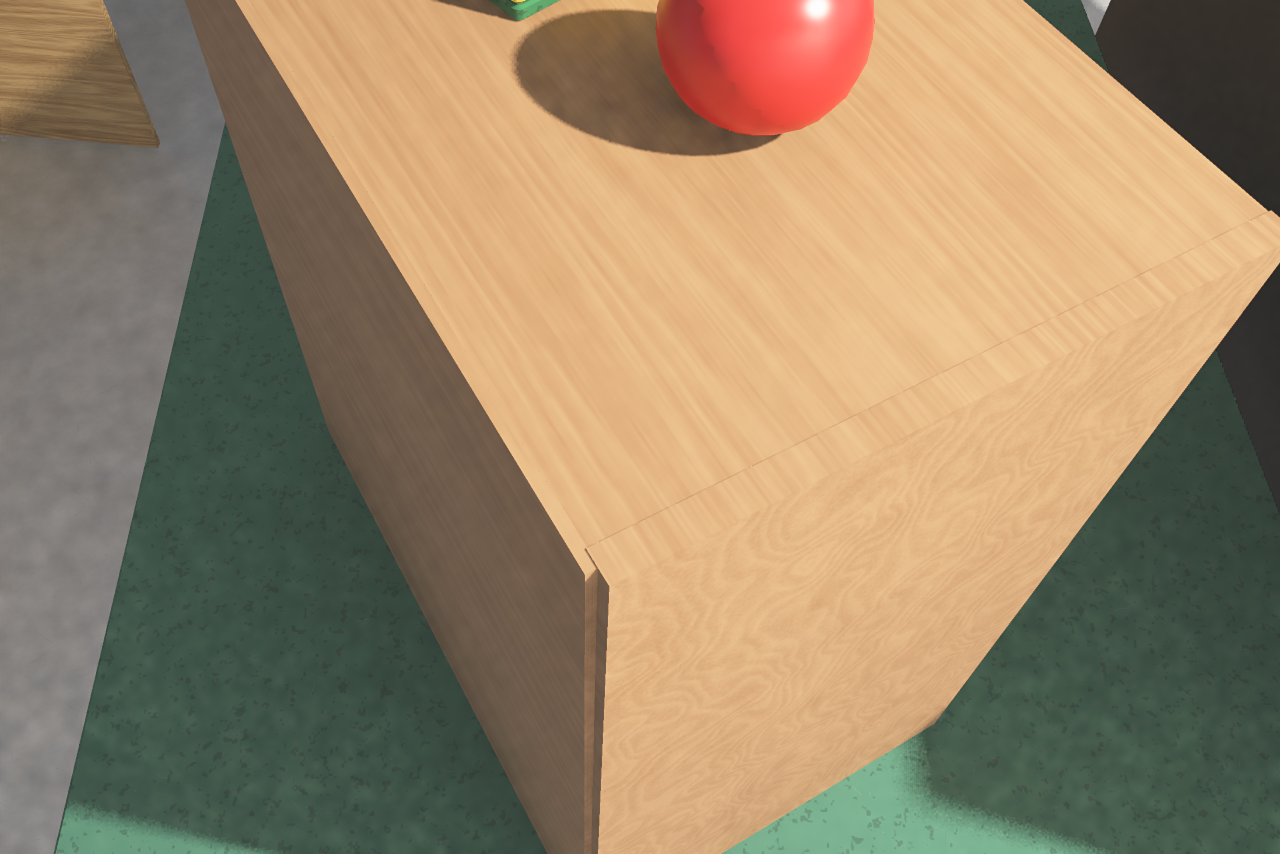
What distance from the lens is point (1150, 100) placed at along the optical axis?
1.059 metres

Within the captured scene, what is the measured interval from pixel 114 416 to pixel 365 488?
128.6cm

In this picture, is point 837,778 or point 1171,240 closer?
point 1171,240

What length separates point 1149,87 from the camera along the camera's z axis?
1.061 metres

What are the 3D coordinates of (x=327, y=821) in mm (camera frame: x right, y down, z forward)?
(-180, 227, 667)

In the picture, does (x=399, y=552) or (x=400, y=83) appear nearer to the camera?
(x=400, y=83)

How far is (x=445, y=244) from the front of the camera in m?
0.334

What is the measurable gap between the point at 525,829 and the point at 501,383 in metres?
0.437

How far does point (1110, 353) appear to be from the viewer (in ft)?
1.117

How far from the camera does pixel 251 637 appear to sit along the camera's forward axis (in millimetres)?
727

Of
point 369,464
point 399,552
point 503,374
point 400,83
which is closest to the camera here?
point 503,374

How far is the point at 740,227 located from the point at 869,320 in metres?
0.049

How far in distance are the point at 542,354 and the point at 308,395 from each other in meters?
0.557

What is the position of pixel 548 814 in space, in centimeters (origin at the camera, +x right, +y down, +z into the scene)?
(-4.5, 19.1, 57.1)

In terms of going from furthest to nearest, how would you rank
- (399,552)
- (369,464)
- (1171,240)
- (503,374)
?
(399,552)
(369,464)
(1171,240)
(503,374)

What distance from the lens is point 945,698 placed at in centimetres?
66.3

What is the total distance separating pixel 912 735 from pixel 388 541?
350mm

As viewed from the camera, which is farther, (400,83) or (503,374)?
(400,83)

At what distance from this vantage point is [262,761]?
684 millimetres

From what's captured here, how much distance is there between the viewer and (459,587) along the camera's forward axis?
511 millimetres

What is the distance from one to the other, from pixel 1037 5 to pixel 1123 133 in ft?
2.734

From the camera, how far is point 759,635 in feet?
1.222

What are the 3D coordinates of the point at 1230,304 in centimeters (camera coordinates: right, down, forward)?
(18.7, -3.9, 36.6)
